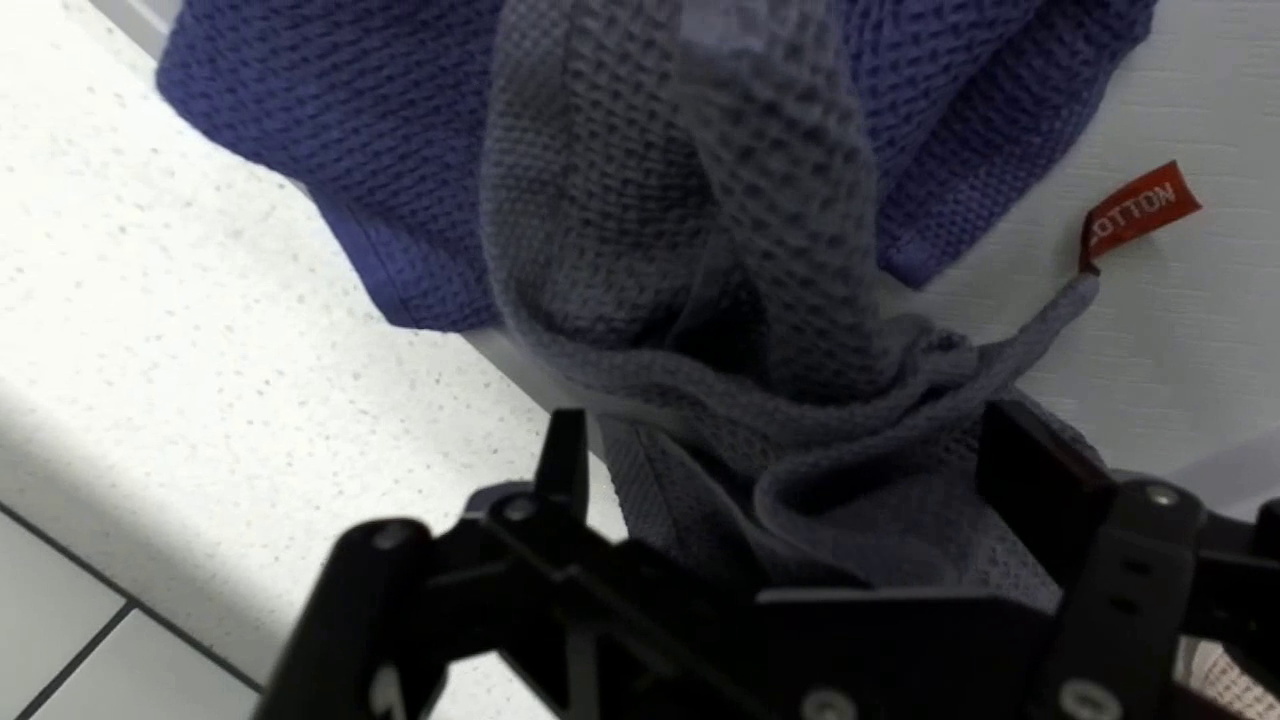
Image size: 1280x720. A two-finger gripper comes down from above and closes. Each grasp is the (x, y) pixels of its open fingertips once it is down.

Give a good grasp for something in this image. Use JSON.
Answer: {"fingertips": [[1047, 199], [1160, 257]]}

